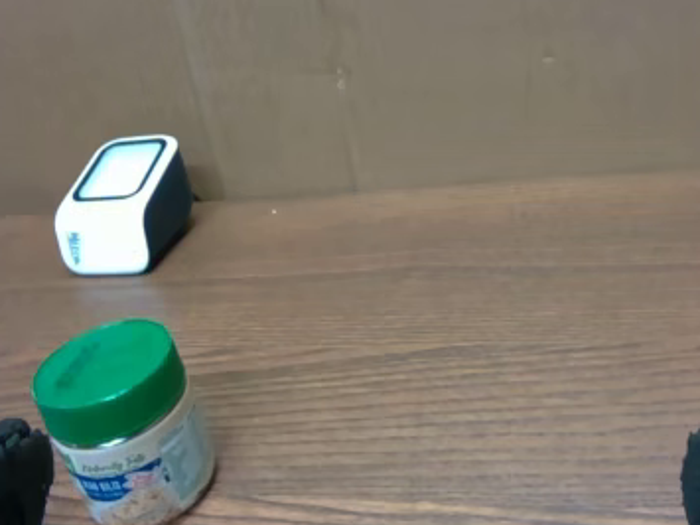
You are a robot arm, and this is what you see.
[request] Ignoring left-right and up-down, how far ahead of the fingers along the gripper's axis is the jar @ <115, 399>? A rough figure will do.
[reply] 15 centimeters forward.
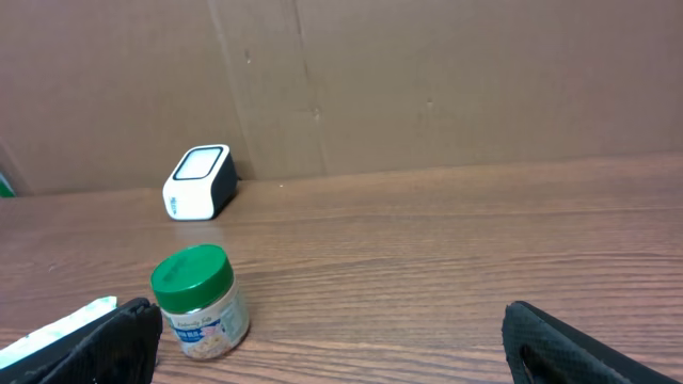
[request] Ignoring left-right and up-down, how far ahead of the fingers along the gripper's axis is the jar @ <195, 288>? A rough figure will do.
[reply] 15 centimeters forward.
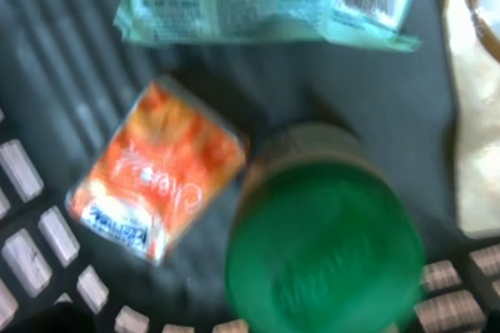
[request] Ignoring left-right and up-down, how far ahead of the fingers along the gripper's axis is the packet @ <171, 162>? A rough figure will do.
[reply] 9 centimeters forward.
